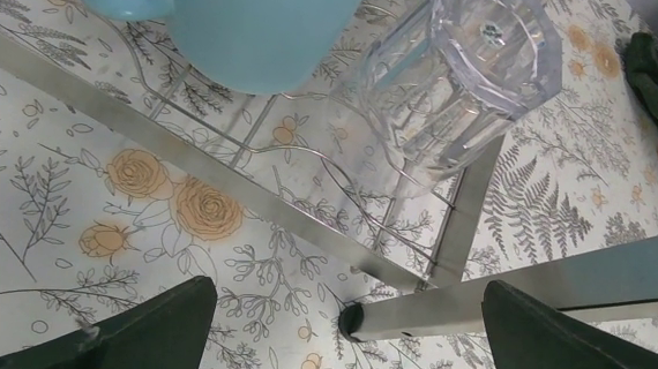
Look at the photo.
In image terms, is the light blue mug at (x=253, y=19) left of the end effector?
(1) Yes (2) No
(1) Yes
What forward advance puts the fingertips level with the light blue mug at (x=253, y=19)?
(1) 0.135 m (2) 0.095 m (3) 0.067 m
(2) 0.095 m
